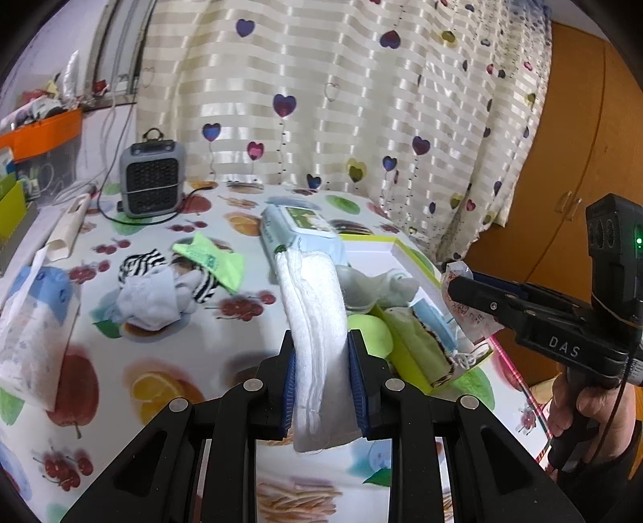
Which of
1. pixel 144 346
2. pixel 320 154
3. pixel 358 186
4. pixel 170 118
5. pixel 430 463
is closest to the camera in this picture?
pixel 430 463

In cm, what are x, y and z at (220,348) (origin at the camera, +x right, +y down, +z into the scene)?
(-10.2, 7.6, 22.9)

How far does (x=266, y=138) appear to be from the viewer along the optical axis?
0.56 metres

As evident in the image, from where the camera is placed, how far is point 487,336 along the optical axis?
15.5cm

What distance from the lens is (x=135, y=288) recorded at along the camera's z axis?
0.19 meters

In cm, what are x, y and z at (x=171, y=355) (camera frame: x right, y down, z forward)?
(-14.7, 8.0, 20.3)

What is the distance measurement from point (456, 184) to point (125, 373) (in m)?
1.06

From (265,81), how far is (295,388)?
63.4 centimetres

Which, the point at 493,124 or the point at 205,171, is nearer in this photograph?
the point at 205,171

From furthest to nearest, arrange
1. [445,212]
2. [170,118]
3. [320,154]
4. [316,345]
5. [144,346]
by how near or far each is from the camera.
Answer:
1. [445,212]
2. [320,154]
3. [170,118]
4. [144,346]
5. [316,345]

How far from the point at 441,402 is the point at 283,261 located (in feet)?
0.31

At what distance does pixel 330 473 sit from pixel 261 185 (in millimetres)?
603

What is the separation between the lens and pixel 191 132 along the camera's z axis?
0.46 meters

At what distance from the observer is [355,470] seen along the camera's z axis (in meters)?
0.17

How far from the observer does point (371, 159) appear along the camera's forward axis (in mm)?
663

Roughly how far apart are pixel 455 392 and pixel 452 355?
2.00 inches

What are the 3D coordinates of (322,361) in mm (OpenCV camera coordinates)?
(1, 39, 104)

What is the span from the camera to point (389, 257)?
0.46 meters

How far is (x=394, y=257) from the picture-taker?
18.42 inches

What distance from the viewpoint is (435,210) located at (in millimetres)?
867

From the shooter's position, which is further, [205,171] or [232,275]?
[205,171]

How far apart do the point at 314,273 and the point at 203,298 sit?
193mm

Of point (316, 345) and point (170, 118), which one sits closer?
point (316, 345)
